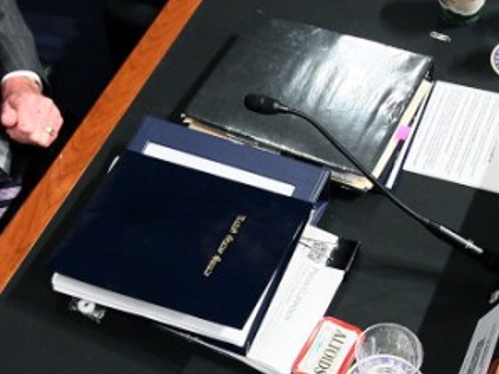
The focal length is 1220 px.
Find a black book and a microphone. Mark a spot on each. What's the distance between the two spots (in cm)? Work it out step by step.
Black book: pixel (181, 249), depth ≈ 145.5 cm
Microphone: pixel (429, 225), depth ≈ 140.6 cm
Difference across the image ≈ 28.8 cm
Depth difference = 145.5 - 140.6 = 4.9 cm
Straight-line distance = √(difference across the image² + depth difference²) = √(28.8² + 4.9²) = 29.2 cm
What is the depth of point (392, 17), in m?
1.75
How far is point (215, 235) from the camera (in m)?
1.46
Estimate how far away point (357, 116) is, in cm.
157.7
